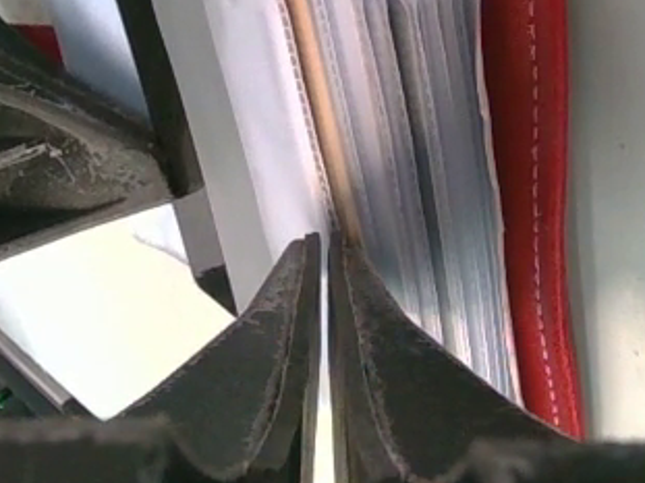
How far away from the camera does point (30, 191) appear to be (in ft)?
0.738

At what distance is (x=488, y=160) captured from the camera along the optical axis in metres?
0.129

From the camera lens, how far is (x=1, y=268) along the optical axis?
0.460 m

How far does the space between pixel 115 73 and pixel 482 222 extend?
0.111m

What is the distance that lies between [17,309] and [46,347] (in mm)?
29

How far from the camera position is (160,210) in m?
0.242

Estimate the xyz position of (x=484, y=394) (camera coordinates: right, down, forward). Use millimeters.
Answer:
(15, 14, 85)

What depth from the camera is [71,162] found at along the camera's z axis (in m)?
0.219

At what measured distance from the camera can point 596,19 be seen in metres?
0.113

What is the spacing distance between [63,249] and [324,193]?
247mm

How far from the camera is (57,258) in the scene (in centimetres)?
37.1

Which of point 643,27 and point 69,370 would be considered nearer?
point 643,27

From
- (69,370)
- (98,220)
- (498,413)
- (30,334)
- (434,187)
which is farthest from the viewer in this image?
(30,334)

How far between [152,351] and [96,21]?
0.511 ft

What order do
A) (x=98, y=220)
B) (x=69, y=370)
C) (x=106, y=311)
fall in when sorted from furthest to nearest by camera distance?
(x=69, y=370)
(x=106, y=311)
(x=98, y=220)

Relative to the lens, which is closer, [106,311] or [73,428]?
[73,428]

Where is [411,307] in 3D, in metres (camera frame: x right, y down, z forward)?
(0.014, 0.010, 0.137)

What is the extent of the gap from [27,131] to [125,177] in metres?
0.027

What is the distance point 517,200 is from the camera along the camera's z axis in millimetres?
131

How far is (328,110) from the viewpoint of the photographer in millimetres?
126

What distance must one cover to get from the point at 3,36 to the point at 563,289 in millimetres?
162

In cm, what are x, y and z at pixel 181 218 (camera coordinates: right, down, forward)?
(-3.5, -0.6, 22.0)

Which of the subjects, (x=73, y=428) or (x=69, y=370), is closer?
(x=73, y=428)
